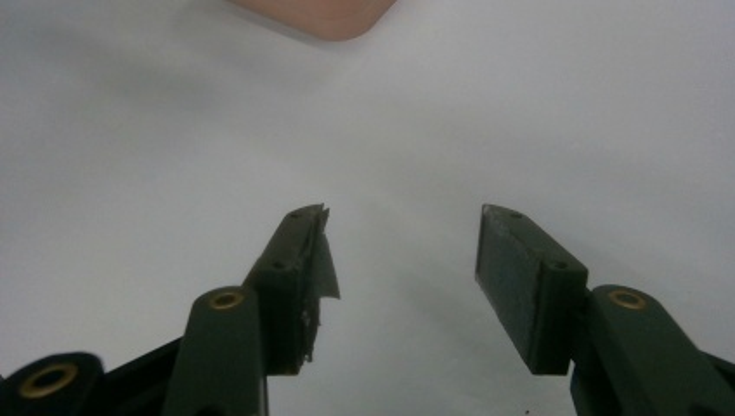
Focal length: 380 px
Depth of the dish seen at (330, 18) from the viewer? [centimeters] 20.3 centimeters.
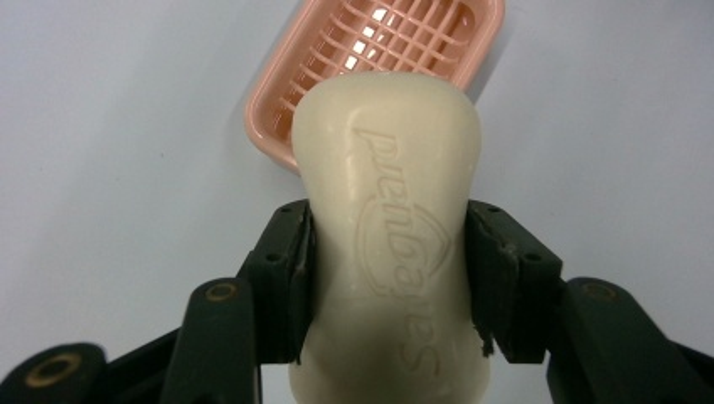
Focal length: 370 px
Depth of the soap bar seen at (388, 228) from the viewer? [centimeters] 8.4 centimeters.
